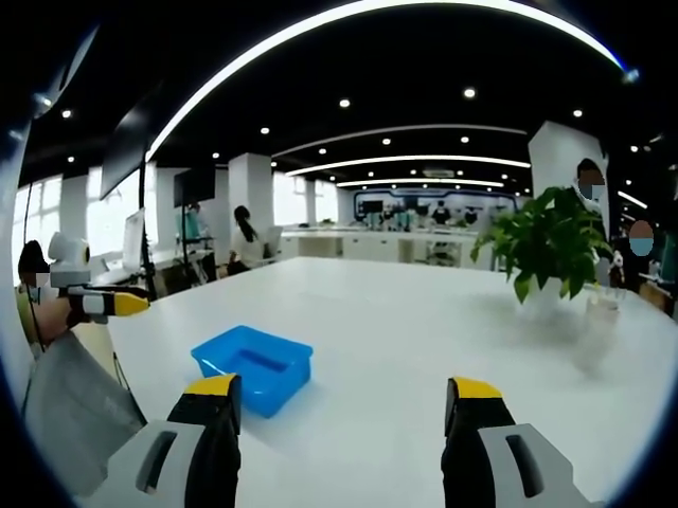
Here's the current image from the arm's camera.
[request] Which is at a greater distance from the camera, the point at (429, 367) or the point at (306, 241)?
[reply] the point at (306, 241)
[request] Which sits in front relative to the camera, the point at (459, 168) or the point at (303, 247)?
[reply] the point at (303, 247)
[request] Quick one: depth of the point at (477, 179)?
[reply] about 413 cm
[request] Is the point at (421, 384) at less than 13 cm from the camera? Answer yes or no.
[reply] no
[request] Guess how far the point at (463, 257) is from the lens.
[reply] about 240 cm
